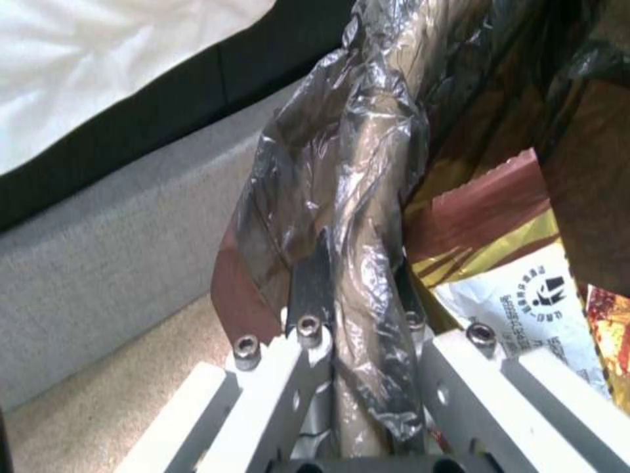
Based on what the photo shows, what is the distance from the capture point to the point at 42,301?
31.3 centimetres

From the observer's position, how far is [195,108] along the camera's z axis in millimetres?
334

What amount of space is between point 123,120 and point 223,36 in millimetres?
108

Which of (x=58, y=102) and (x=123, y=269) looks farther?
(x=123, y=269)

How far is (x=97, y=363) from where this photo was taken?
1.310 feet

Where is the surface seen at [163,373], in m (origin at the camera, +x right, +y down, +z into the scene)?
(-0.201, 0.134, 0.427)

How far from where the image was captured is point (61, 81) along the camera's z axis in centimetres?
22.5

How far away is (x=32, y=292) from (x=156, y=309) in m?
0.133

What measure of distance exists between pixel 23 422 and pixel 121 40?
0.350 meters

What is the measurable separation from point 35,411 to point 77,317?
0.351 feet

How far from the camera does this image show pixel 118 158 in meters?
0.311

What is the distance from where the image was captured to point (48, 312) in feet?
1.065

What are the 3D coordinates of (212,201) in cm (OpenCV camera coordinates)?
(-11.9, -3.4, 38.0)

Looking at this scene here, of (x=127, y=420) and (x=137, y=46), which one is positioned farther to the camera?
(x=127, y=420)

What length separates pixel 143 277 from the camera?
37.5 centimetres

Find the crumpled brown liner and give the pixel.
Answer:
(328,177)

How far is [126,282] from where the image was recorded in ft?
1.200

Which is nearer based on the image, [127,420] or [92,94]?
[92,94]
